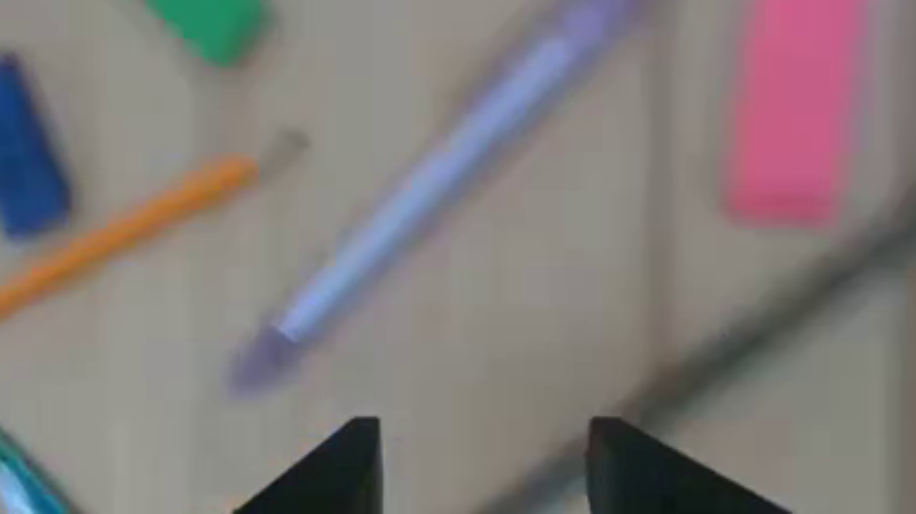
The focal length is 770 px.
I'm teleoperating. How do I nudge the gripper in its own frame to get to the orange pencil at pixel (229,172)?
Left 5.6cm, up 2.5cm, forward 9.3cm.
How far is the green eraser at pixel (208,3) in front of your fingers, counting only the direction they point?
10.4cm.
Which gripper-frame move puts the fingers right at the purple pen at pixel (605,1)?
Right 2.9cm, up 6.3cm, forward 7.6cm.
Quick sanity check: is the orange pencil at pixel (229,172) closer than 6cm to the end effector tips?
Nope.
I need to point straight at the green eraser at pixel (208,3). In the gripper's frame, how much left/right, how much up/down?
Left 6.1cm, up 6.4cm.
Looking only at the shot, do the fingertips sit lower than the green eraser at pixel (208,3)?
Yep.
